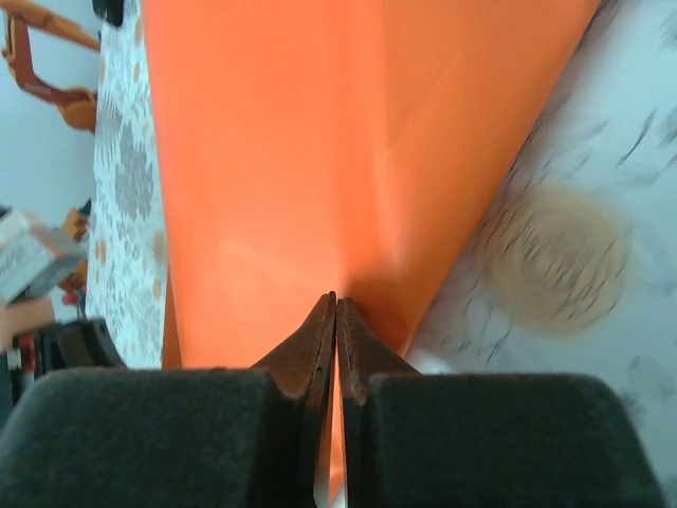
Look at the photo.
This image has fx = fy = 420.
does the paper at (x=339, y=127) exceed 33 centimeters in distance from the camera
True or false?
False
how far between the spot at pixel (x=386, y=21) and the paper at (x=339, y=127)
Roughly 3.9 centimeters
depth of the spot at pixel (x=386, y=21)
Roughly 13.1 centimeters
